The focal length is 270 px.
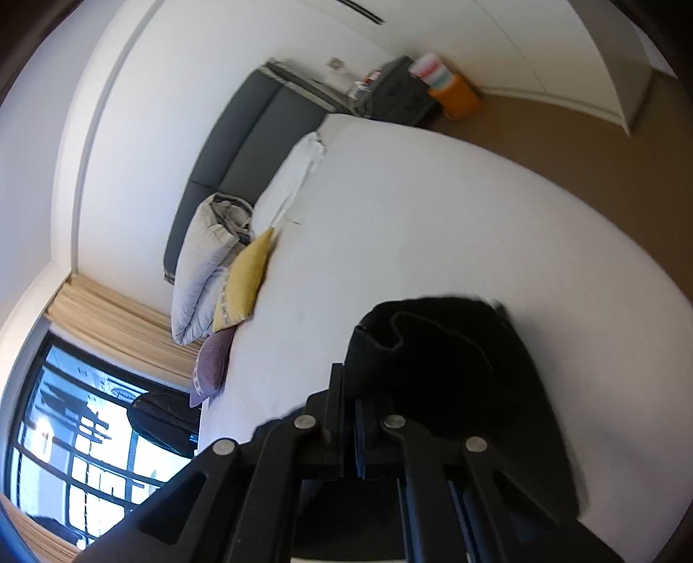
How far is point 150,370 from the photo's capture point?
80.49 inches

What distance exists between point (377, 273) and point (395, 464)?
349mm

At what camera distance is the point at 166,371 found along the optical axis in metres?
2.152

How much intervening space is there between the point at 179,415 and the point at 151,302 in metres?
1.324

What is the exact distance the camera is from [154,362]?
2119mm

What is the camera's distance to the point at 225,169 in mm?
1650

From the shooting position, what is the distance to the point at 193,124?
1.452 meters

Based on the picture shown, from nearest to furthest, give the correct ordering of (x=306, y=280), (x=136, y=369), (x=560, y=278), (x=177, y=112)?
(x=560, y=278), (x=306, y=280), (x=177, y=112), (x=136, y=369)

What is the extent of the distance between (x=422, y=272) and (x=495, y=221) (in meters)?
0.111

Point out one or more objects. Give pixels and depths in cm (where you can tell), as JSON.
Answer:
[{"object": "bed", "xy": [433, 217], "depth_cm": 33.7}, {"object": "grey headboard", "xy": [243, 139], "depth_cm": 153.2}, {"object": "orange box", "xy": [459, 95], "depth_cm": 113.9}, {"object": "pants", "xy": [442, 355]}, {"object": "window", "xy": [87, 433]}]

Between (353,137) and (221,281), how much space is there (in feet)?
3.771

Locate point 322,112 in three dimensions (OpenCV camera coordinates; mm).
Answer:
(-169, -1277, 1473)

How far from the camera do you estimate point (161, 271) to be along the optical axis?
7.098ft

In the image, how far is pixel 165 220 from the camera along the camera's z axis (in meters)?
1.879

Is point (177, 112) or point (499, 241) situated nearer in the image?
point (499, 241)

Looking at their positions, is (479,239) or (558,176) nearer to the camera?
(479,239)

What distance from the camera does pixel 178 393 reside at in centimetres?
212.5

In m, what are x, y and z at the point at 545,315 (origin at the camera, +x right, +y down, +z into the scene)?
(0.163, 0.012, 0.174)
